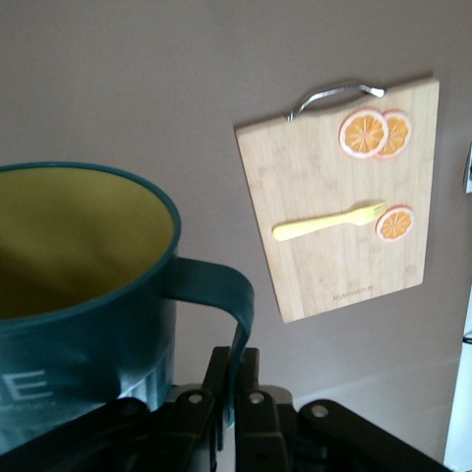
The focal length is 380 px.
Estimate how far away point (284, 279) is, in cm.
56.4
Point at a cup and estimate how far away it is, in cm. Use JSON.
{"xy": [64, 275], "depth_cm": 15.7}
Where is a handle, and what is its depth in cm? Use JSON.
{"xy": [348, 88], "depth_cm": 42.1}
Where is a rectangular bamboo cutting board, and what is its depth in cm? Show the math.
Position in the image: (302, 177)
Edge pixels: (259, 225), (431, 181)
Size in pixels = sqrt((431 - 259)**2 + (225 - 181)**2) = 178 px
True size ~ 23.8 cm
Depth = focal length * true size / size in pixels = 380 * 23.8 / 178 = 50.8 cm
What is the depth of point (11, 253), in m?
0.14
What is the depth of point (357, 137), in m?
0.44
